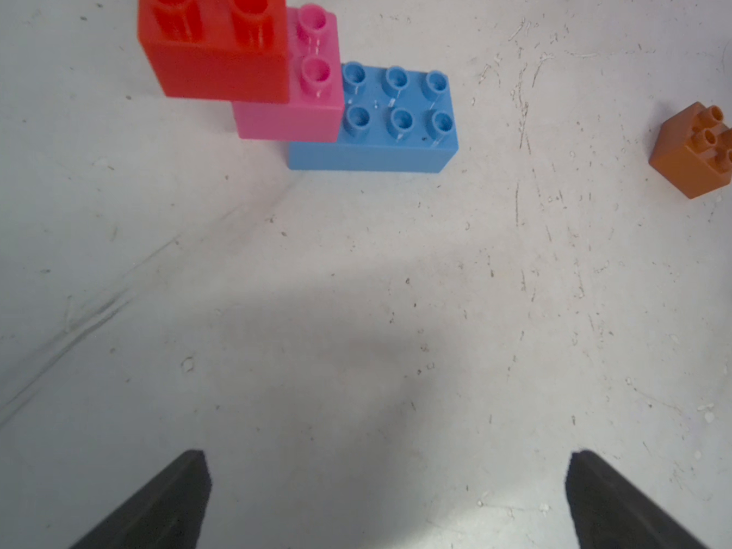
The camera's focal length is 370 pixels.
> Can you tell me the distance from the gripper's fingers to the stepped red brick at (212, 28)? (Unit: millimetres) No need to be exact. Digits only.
109
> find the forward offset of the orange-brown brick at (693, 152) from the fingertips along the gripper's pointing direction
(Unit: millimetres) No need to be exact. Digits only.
124
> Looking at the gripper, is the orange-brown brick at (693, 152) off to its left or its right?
right
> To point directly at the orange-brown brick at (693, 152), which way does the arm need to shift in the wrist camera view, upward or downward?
up
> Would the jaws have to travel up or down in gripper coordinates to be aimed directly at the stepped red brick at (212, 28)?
up
